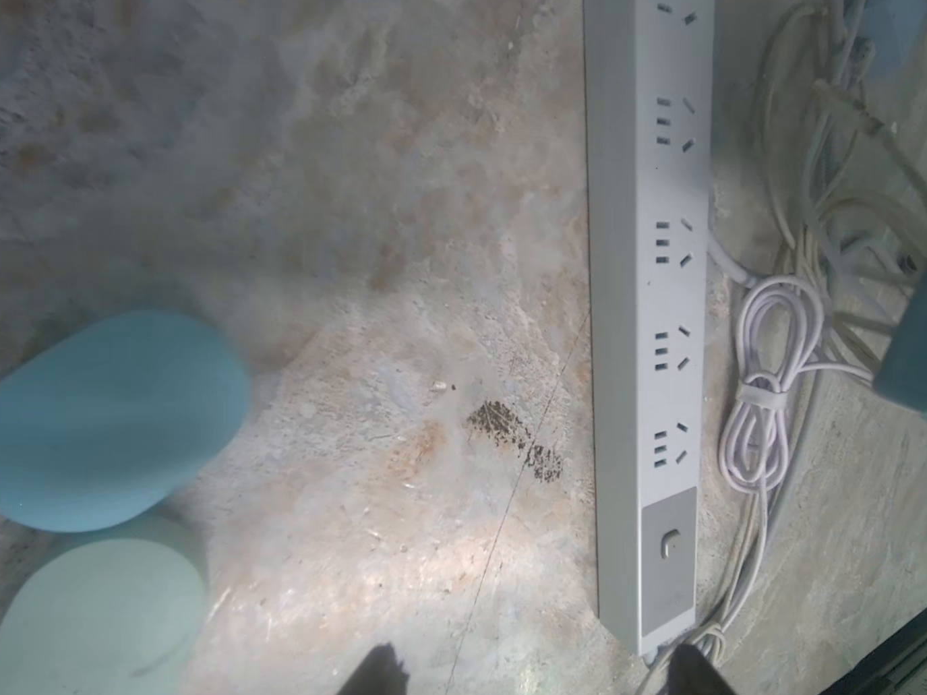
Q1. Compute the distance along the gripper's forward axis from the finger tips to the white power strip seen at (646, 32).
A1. 14.5 centimeters or so.

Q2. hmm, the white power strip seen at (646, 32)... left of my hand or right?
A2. That's right.

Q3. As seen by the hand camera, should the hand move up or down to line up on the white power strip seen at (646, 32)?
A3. Up.

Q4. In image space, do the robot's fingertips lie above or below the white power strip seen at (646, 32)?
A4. The robot's fingertips appear below the white power strip seen at (646, 32) in the image.

